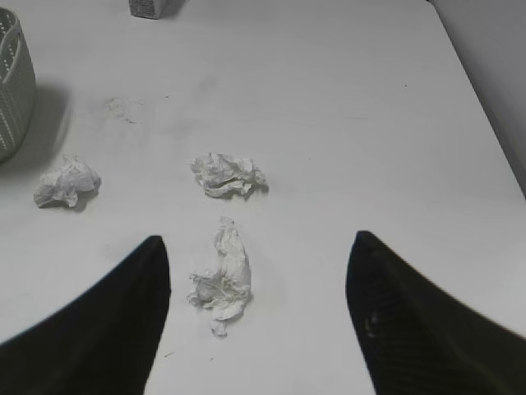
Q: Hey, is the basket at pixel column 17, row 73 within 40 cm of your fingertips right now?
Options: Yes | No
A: Yes
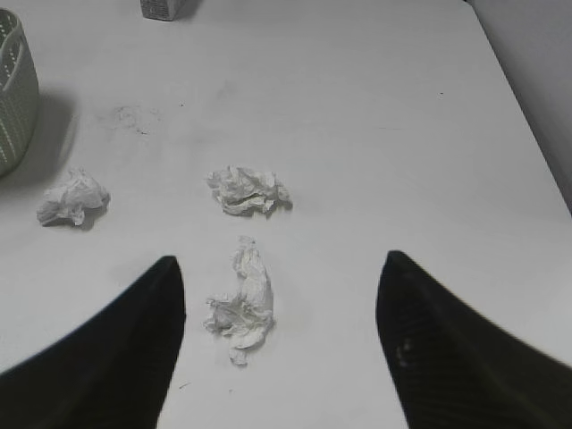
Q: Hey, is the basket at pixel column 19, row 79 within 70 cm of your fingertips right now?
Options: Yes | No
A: Yes
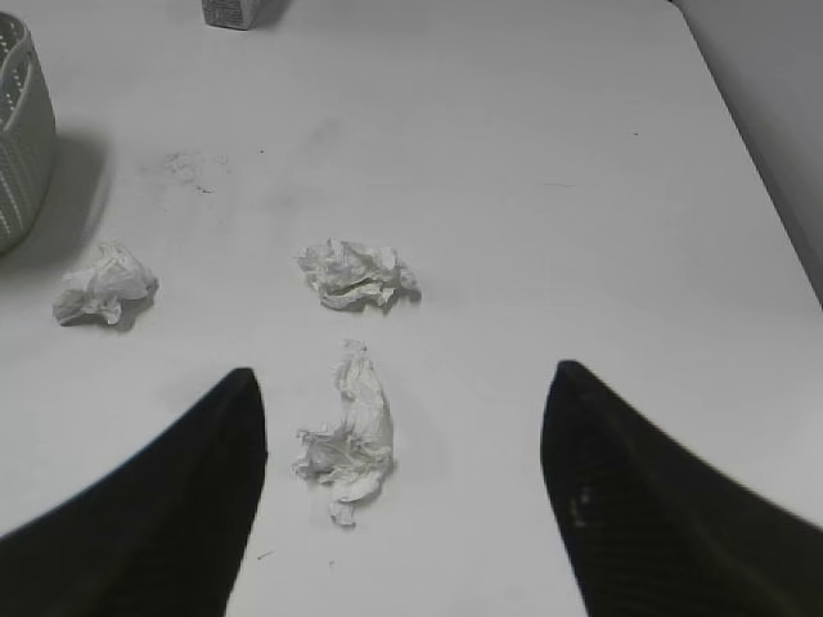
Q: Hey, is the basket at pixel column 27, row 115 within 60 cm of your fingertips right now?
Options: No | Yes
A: Yes
